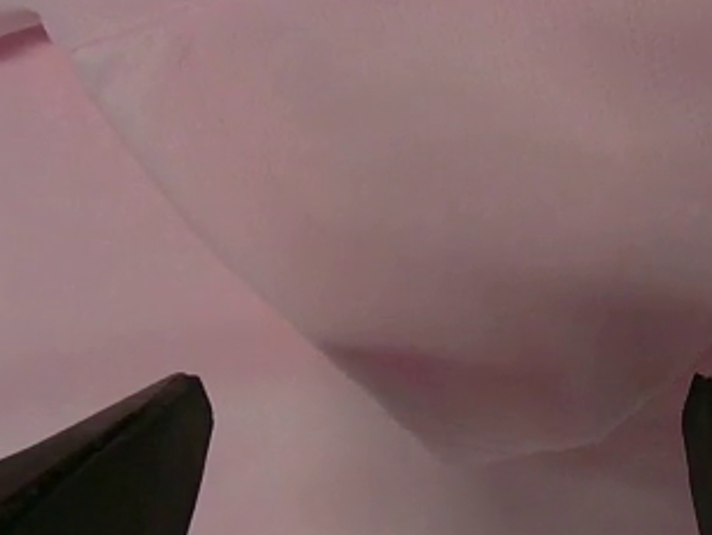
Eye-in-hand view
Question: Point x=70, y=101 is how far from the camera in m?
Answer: approximately 0.221 m

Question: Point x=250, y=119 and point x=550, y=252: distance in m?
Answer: approximately 0.070 m

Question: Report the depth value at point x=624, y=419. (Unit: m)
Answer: approximately 0.173 m

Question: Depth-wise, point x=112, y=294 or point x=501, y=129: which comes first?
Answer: point x=501, y=129

